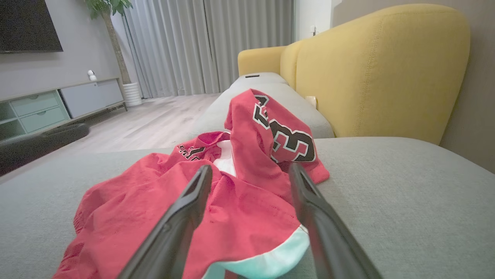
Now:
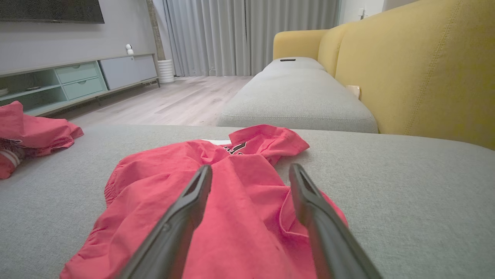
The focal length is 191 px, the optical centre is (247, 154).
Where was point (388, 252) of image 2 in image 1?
hidden
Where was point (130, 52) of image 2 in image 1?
[92, 78]
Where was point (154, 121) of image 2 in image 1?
[123, 146]
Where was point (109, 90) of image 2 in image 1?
[72, 118]
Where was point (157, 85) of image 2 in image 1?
[125, 109]
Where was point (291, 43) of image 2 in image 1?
[254, 60]
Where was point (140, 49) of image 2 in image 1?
[104, 74]
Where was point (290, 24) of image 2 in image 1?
[252, 43]
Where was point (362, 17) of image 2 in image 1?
[314, 33]
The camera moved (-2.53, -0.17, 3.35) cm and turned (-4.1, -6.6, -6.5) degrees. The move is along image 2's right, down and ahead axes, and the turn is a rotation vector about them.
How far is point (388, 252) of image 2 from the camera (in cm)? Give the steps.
Match in image 1: hidden, so can't triangulate
Estimated depth ≈ 17.4 cm
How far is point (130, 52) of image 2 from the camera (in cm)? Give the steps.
Match in image 1: (92, 78)
Lens distortion: small
With the camera's turn undone = (92, 78) rotated by (4.1, 6.6, 6.5) degrees = (131, 53)
Shift in x = 131 − 130 = 1 px, too small to triangulate
Estimated depth ≈ 278.1 cm
